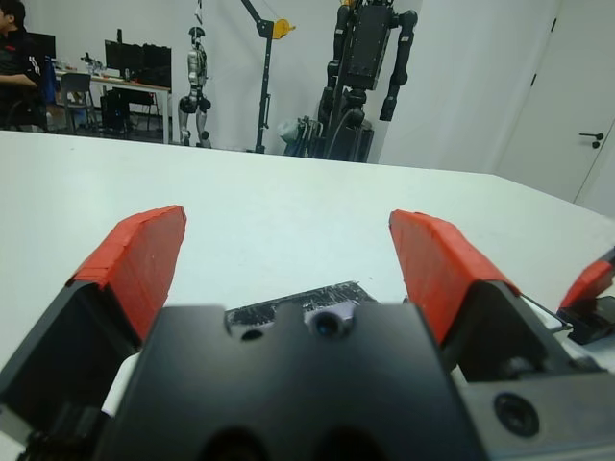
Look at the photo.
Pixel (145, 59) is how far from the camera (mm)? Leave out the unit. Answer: 2693
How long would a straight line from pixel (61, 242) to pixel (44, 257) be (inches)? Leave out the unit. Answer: 1.0
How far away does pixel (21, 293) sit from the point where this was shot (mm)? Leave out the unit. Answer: 176
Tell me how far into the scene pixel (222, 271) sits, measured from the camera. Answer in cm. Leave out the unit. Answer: 24.1
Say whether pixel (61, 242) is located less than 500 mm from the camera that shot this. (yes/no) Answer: yes
